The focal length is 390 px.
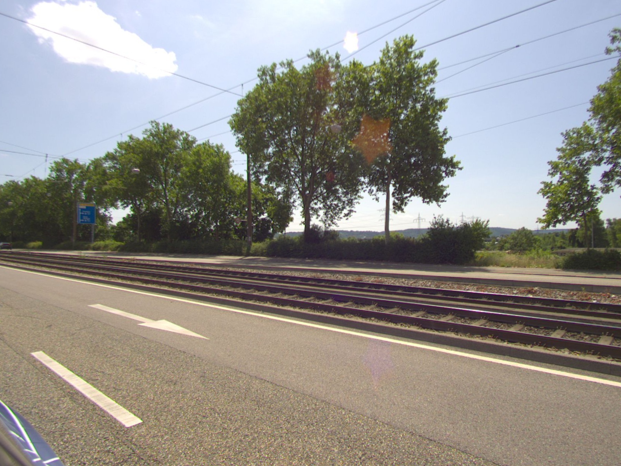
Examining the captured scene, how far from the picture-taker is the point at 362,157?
26222 mm

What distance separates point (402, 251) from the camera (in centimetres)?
2825

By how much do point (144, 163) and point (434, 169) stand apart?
3536cm

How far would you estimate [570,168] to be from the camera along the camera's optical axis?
21148mm

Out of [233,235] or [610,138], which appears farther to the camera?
[233,235]

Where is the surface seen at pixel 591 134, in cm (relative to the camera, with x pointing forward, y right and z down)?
(2143, 1597, -543)

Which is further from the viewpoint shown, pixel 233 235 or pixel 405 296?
pixel 233 235

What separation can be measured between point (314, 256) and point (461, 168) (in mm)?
13898

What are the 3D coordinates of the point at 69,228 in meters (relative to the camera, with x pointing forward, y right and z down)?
(75.85, -45.24, -0.82)

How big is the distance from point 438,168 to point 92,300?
2563 cm

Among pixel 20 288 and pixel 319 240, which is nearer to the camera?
pixel 20 288

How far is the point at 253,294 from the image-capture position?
39.3ft

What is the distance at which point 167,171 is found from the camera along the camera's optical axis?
53.2 meters

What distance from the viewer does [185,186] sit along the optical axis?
146 feet

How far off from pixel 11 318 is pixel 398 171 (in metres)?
27.3

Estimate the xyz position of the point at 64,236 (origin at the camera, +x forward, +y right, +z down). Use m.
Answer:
(82.07, -49.81, 0.71)

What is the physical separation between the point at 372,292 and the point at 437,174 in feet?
59.5

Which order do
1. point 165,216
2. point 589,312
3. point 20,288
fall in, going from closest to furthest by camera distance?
1. point 589,312
2. point 20,288
3. point 165,216

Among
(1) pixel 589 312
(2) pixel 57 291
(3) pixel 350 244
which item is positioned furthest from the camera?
(3) pixel 350 244

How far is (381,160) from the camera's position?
2647cm

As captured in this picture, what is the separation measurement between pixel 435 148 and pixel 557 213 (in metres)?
8.44

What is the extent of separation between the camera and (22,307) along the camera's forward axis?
9.30 metres

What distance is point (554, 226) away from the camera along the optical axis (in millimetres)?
21563
